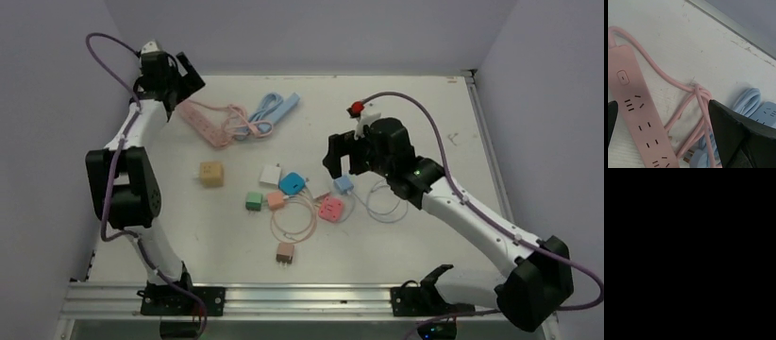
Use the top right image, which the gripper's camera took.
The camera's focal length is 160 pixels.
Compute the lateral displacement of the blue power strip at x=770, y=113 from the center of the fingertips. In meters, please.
0.221 meters to the right
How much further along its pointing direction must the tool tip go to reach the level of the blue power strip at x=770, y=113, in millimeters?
78 millimeters
